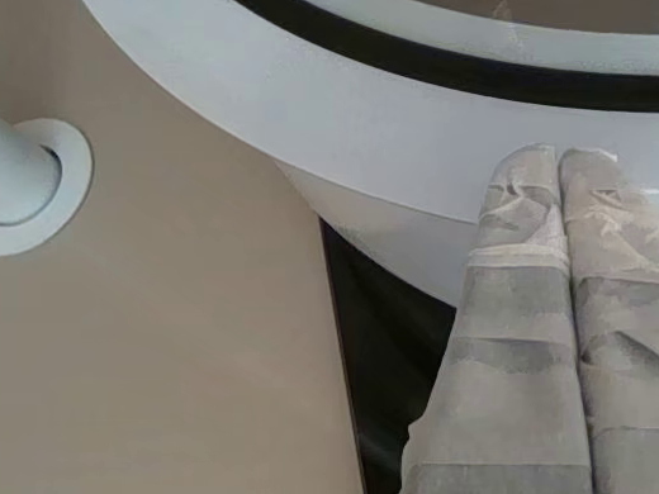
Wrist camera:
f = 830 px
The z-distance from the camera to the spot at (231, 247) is 0.300m.
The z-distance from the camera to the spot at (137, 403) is 0.288m.
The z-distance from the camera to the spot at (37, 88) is 0.365m.
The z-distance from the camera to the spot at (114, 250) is 0.317m.
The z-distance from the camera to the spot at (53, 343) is 0.309m.
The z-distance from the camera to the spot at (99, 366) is 0.299m.
